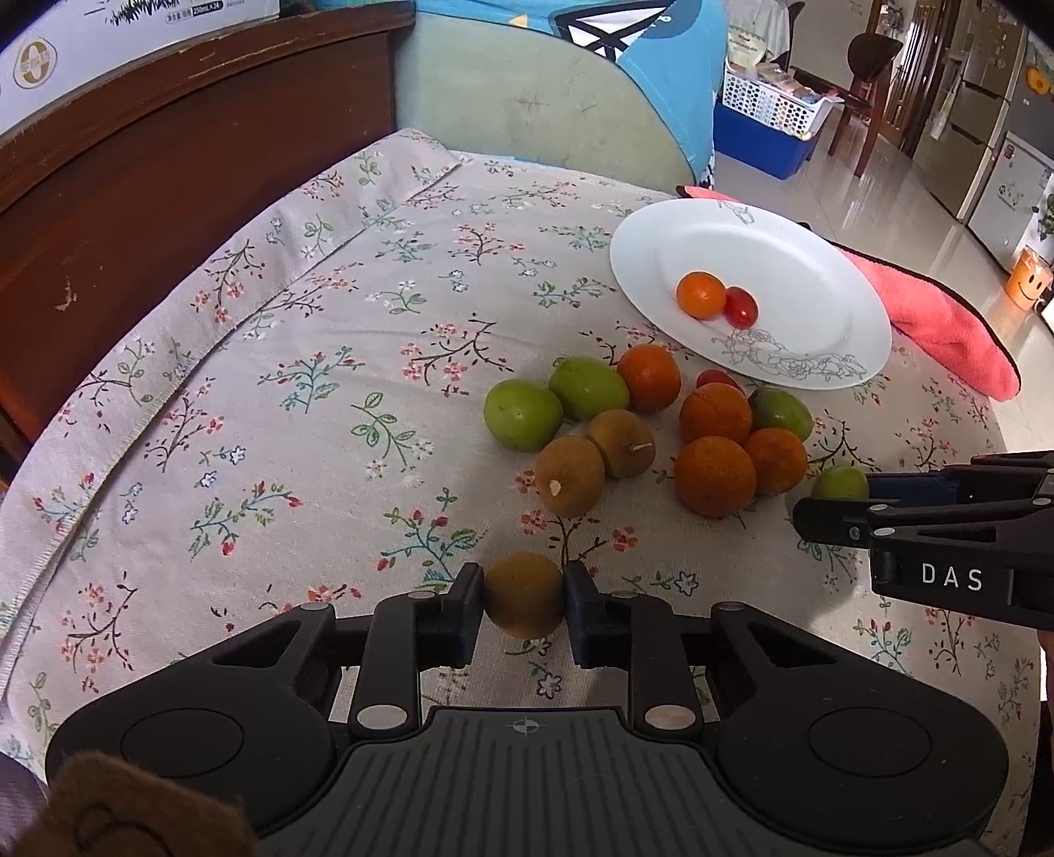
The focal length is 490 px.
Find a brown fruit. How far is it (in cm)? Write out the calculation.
Position in the image: (620, 436)
Opposite edges: (605, 411), (640, 473)
Size in the image = sqrt((640 - 605)^2 + (473 - 411)^2) = 71 px
Physical size: about 2.9 cm
Depth = focal length * physical size / size in the image = 490 * 2.9 / 71 = 20.0 cm
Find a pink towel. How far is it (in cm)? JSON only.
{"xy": [923, 308], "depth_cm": 28.7}
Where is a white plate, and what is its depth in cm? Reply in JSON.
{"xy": [821, 331], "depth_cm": 28.0}
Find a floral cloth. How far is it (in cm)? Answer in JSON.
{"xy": [283, 438], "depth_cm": 21.1}
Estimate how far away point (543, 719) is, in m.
0.061
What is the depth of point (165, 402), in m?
0.226
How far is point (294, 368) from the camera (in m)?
0.239
